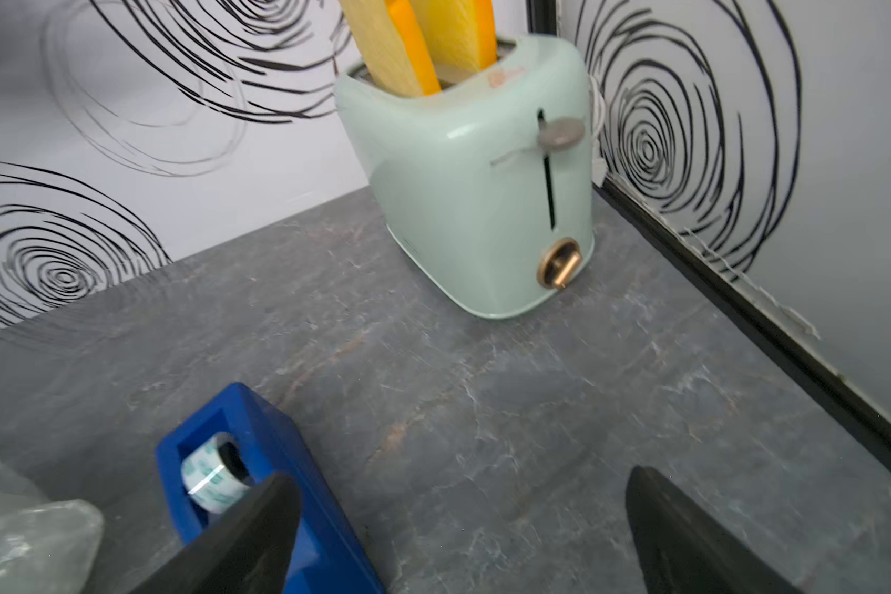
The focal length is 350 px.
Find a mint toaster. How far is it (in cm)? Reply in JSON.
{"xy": [475, 190], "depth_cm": 20.3}
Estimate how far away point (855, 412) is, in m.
0.231
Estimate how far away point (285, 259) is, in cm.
44.2
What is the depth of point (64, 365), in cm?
41.3
